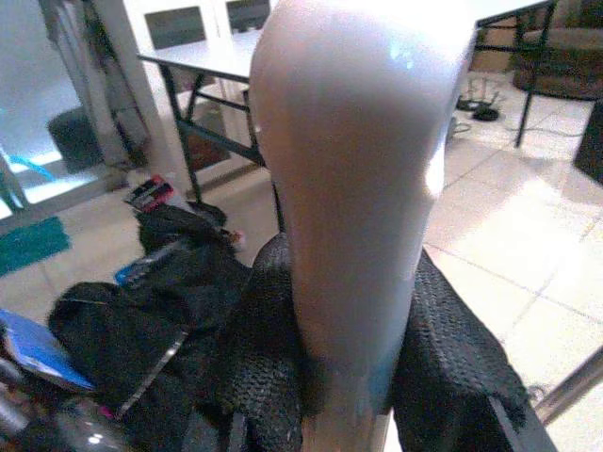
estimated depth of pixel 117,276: 92.4 cm
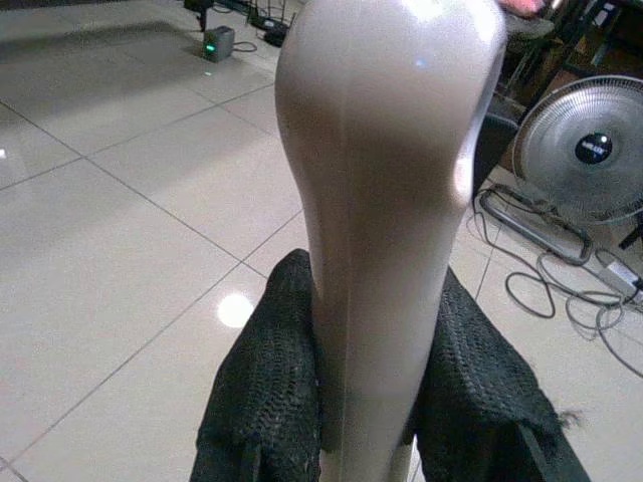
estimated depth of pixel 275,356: 6.1 cm
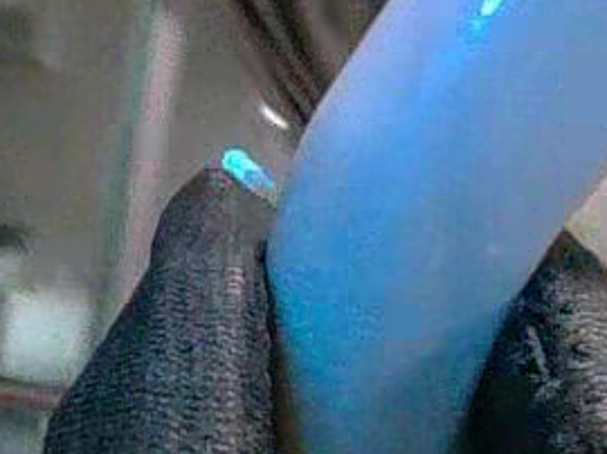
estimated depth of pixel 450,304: 7.0 cm
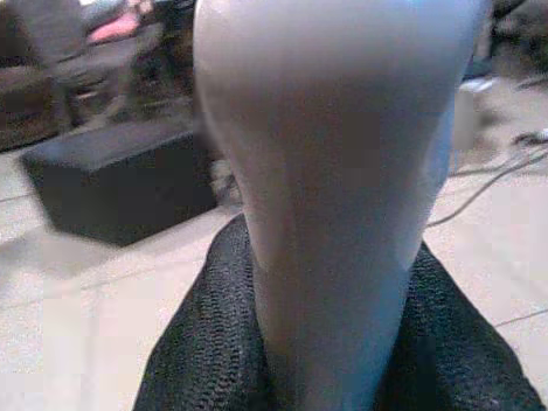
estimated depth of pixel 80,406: 94.8 cm
